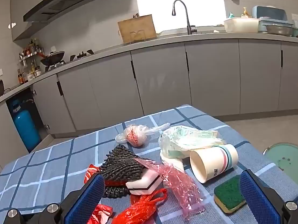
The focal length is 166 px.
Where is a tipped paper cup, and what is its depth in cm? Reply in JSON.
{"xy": [213, 162], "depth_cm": 29.8}
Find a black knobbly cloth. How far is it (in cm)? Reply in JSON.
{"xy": [121, 163], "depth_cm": 32.2}
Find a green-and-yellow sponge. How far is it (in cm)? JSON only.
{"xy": [228, 196], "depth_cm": 24.8}
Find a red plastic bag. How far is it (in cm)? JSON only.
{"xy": [134, 218], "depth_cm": 22.0}
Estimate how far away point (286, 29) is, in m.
1.01
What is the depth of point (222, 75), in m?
1.23
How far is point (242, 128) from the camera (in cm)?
131.3
